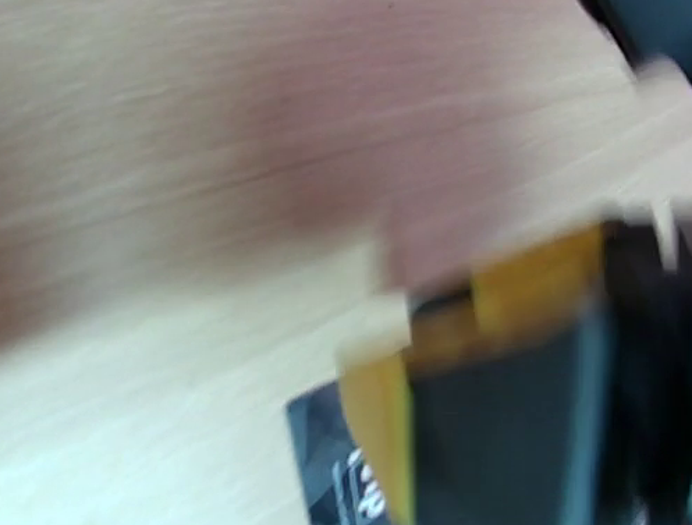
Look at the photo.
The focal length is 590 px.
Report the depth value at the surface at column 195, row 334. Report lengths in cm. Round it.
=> From where the picture was taken, the surface at column 195, row 334 is about 15 cm away.
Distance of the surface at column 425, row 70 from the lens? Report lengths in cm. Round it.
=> The surface at column 425, row 70 lies at roughly 19 cm from the camera.
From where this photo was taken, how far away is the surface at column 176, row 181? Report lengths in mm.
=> From where the picture was taken, the surface at column 176, row 181 is about 141 mm away.
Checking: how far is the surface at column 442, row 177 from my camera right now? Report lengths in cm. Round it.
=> The camera is separated from the surface at column 442, row 177 by 20 cm.
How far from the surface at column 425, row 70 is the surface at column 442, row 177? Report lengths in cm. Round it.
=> The distance of the surface at column 442, row 177 from the surface at column 425, row 70 is about 4 cm.
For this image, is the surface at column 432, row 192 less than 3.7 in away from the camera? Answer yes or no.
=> No
